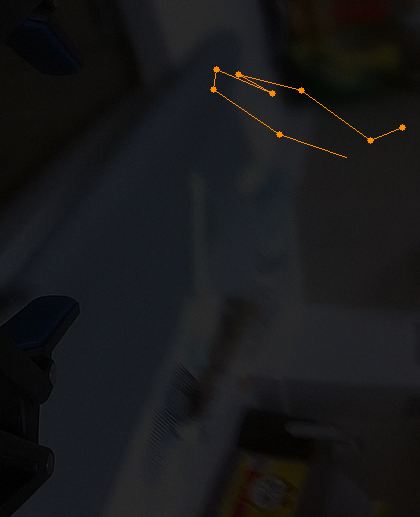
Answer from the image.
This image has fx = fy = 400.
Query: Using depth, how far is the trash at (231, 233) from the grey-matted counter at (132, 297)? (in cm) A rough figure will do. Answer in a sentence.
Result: Between the trash at (231, 233) and the grey-matted counter at (132, 297), the distance is 15 cm.
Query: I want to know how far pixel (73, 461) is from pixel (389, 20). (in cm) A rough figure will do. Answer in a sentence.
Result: The direct distance between pixel (73, 461) and pixel (389, 20) works out to 77 cm.
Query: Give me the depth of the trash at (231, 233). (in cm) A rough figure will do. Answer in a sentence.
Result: Looking through the camera, the trash at (231, 233) is about 41 cm away.
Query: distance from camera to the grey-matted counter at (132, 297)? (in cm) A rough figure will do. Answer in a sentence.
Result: Along the camera's viewing axis, the grey-matted counter at (132, 297) is 29 cm out.
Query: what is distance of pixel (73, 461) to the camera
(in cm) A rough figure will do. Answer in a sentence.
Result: The z-distance from the camera to pixel (73, 461) is 23 cm.
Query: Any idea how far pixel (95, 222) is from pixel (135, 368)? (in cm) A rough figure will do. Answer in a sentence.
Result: The actual distance between pixel (95, 222) and pixel (135, 368) is close to 13 cm.
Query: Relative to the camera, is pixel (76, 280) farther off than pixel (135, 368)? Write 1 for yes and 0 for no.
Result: 0
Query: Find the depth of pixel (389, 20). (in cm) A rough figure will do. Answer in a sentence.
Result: Measured from the camera, pixel (389, 20) is 59 cm away.
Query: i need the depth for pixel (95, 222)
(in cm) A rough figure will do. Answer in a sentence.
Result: The image puts pixel (95, 222) at a depth of 22 cm.
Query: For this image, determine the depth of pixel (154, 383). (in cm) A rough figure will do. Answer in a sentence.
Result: Pixel (154, 383) lies at roughly 33 cm from the camera.
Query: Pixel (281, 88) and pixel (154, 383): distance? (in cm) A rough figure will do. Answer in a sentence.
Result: In the real scene, pixel (281, 88) and pixel (154, 383) are separated by 62 cm, point to point.
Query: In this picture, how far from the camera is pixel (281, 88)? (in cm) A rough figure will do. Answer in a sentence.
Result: Pixel (281, 88) sits 73 cm from the camera.
